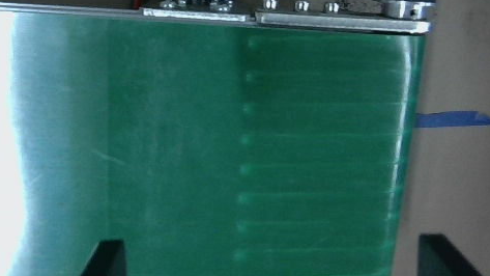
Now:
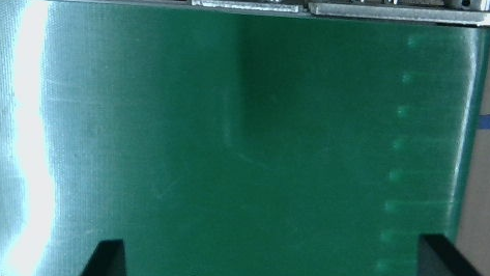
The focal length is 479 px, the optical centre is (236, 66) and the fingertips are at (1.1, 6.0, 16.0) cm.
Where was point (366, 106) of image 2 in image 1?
[311, 109]
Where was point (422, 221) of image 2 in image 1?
[365, 215]
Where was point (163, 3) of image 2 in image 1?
[118, 13]
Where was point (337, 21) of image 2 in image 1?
[281, 30]
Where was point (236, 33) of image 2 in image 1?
[187, 42]
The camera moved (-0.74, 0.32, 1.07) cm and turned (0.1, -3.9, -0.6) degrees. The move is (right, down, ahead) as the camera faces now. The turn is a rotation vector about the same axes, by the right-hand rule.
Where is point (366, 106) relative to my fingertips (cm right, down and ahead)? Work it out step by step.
Same point in image 1: (311, 109)
Lens distortion: small
Without the rotation = (311, 109) rotated by (-0.1, 3.9, 0.6) degrees = (344, 111)
Disparity in x = 344 - 366 = -22 px
Pixels from centre = 344 - 236 = 108 px
Depth = (focal length · move right - pixels from centre · move ahead) / disparity = (479 · (-0.74) - 108 · 1.07) / (-22) = (-354.46 - 115.56) / (-22) = -470.02 / (-22) = 21.4 cm
Right of the camera = (x - centre x) · depth / focal length = (366 - 236) · 21.4 / 479 = 5.8 cm
Down from the camera = (y - centre y) · depth / focal length = (106 - 66) · 21.4 / 479 = 1.8 cm
From the fingertips = (right, down, depth) - fingertips = (5.8, 1.8, 21.4) - (1.1, 6.0, 16.0) = (4.7, -4.2, 5.4) cm
Would the fingertips close on that exact spot? no
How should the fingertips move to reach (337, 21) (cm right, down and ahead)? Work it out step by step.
Same point in image 1: (281, 30)
Lens distortion: small
Without the rotation = (281, 30) rotated by (-0.1, 3.9, 0.6) degrees = (315, 31)
Disparity in x = 315 - 337 = -22 px
Pixels from centre = 315 - 236 = 79 px
Depth = (focal length · move right - pixels from centre · move ahead) / disparity = (479 · (-0.74) - 79 · 1.07) / (-22) = (-354.46 - 84.53) / (-22) = -438.99 / (-22) = 20.0 cm
Right of the camera = (x - centre x) · depth / focal length = (337 - 236) · 20.0 / 479 = 4.2 cm
Down from the camera = (y - centre y) · depth / focal length = (21 - 66) · 20.0 / 479 = -1.9 cm
From the fingertips = (right, down, depth) - fingertips = (4.2, -1.9, 20.0) - (1.1, 6.0, 16.0) = (3.1, -7.9, 4.0) cm
Would the fingertips close on that exact spot? no
